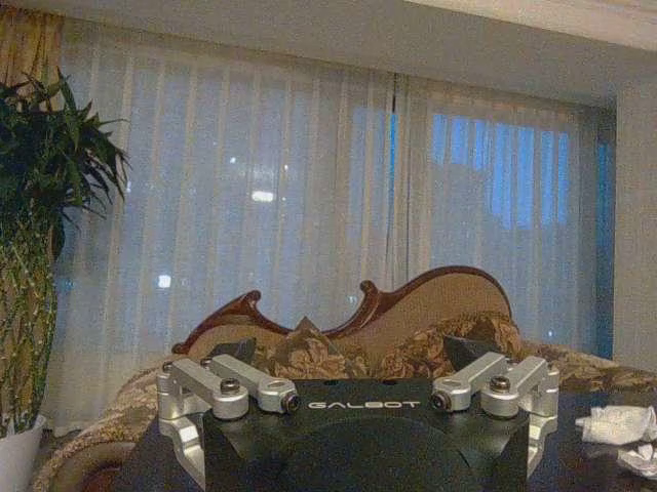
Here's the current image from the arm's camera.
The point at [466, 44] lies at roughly 7.1 feet from the camera.
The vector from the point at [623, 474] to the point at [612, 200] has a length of 10.7 feet.
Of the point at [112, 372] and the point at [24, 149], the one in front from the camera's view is the point at [24, 149].
